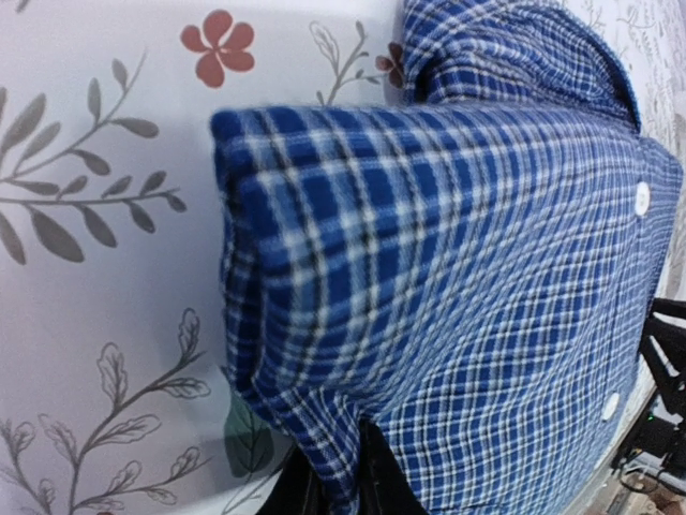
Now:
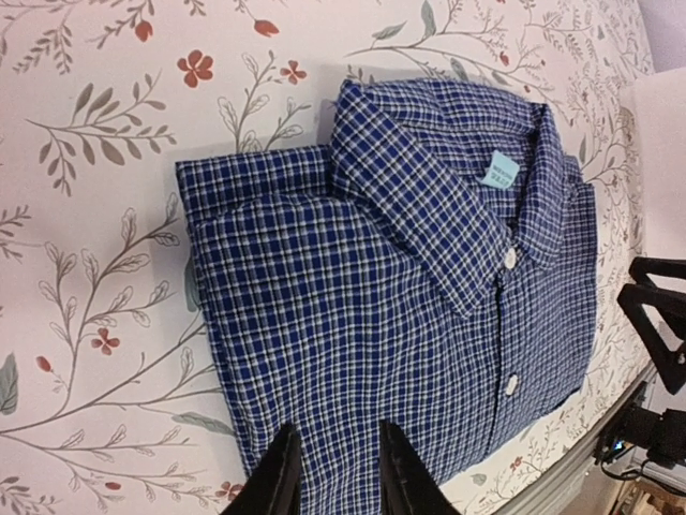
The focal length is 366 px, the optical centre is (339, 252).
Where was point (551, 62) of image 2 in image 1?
[635, 66]
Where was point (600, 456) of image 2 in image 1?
[618, 467]
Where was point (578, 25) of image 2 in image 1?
[647, 20]
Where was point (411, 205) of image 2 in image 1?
moved
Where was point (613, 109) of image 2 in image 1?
[670, 117]
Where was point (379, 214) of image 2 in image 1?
moved
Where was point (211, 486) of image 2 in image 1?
out of view
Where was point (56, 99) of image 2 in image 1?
out of view
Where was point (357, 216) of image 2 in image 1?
moved
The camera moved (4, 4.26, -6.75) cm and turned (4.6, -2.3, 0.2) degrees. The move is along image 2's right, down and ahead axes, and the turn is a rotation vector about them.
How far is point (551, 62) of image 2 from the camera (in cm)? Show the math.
In image 1: (635, 66)
Lens distortion: too large to triangulate
Estimated depth: about 25.2 cm
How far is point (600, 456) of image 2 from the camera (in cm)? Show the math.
In image 1: (618, 467)
Lens distortion: too large to triangulate
Estimated depth: about 40.1 cm
